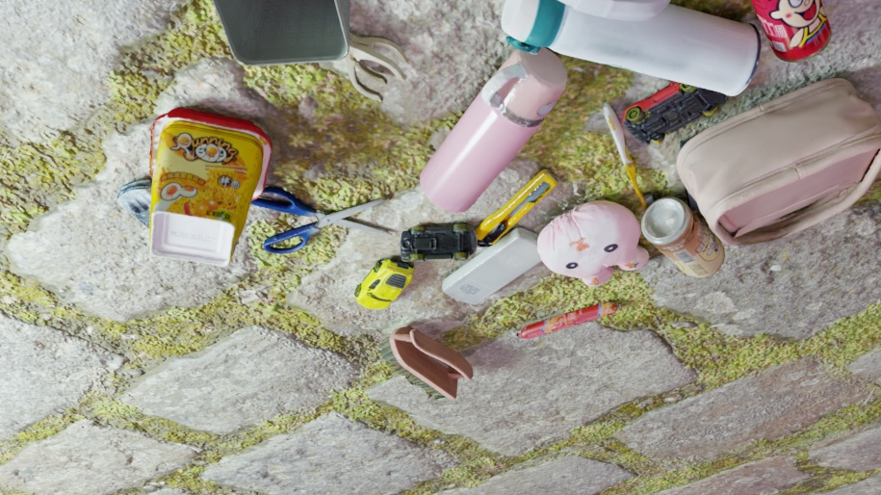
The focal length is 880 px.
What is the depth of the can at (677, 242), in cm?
101.5
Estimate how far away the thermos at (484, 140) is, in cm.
85.8
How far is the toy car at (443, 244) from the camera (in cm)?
102.8
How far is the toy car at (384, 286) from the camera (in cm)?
110.2
